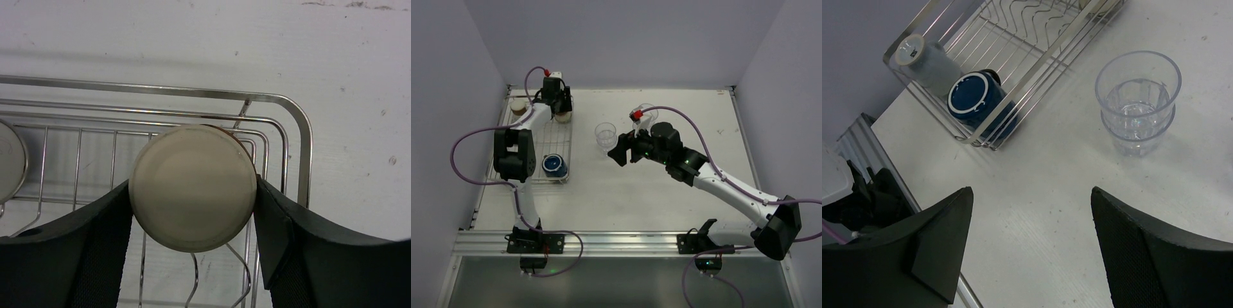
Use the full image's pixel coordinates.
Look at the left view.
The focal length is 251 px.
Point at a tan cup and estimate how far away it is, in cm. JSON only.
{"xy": [191, 180], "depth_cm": 12.0}
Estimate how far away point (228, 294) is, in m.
0.23
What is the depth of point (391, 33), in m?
0.23
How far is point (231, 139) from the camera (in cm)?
12.3
